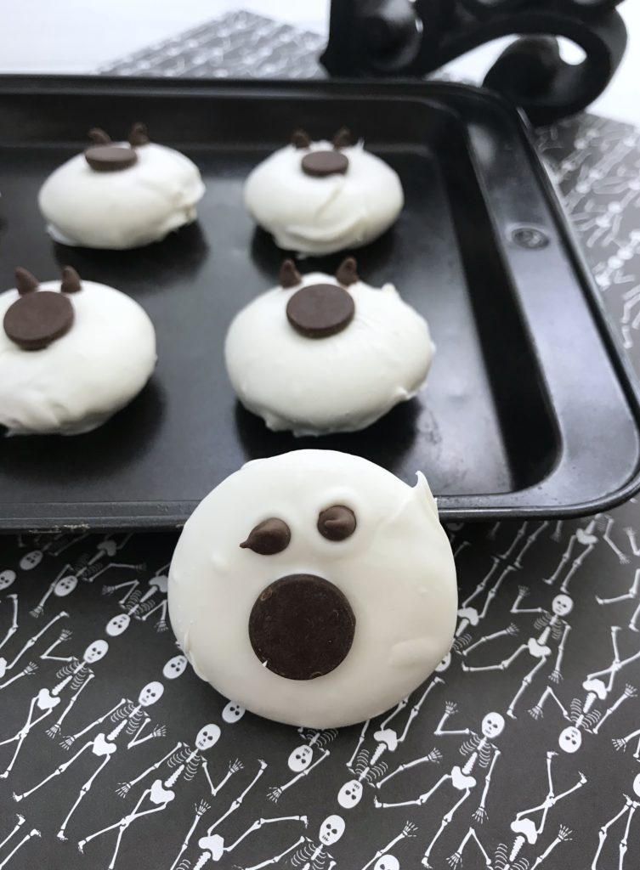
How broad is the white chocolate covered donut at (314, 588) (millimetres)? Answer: About 60 millimetres across.
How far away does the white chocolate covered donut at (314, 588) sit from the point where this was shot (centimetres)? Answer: 18.9 centimetres or so.
